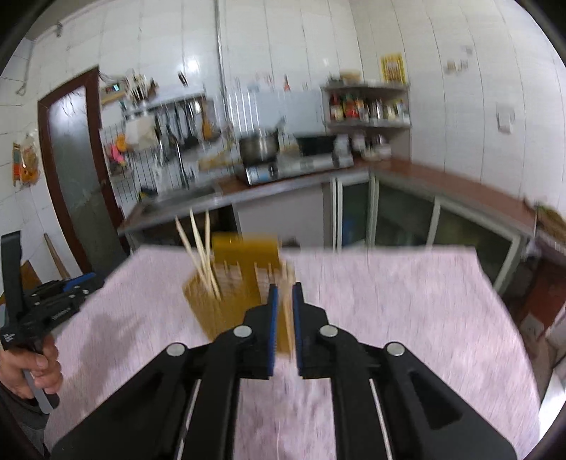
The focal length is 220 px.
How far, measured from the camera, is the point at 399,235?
51.48 inches

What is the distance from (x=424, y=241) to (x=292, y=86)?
1.47m

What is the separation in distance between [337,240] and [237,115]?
44.44 inches

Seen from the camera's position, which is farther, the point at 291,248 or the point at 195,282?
the point at 291,248

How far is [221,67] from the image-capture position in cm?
116.2

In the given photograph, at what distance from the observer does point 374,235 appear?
1513 millimetres

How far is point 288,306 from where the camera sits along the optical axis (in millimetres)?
264

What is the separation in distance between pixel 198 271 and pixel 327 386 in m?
0.26

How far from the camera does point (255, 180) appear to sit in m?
1.10

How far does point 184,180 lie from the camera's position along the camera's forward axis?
1.29m

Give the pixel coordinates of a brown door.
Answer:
(71, 159)

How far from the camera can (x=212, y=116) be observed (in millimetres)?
1272

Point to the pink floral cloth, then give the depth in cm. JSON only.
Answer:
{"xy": [388, 304], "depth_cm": 36.6}

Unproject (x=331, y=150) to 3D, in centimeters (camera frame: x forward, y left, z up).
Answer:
(135.7, -32.3, 54.6)

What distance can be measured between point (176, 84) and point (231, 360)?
1.65 m

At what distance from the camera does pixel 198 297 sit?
0.912 ft

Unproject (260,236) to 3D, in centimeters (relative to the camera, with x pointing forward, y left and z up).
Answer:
(124.5, 13.1, -1.9)

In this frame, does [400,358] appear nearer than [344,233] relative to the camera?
Yes

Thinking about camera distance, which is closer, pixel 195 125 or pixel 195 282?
pixel 195 282
